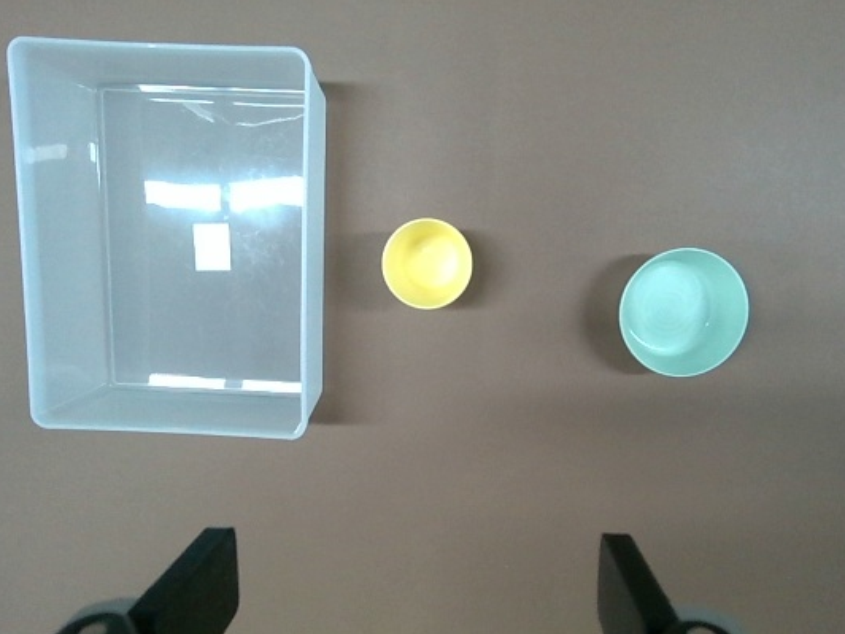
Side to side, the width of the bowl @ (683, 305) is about 12 centimeters.
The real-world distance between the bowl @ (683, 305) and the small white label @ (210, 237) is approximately 47 centimeters.
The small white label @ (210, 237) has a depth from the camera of 60 centimeters.
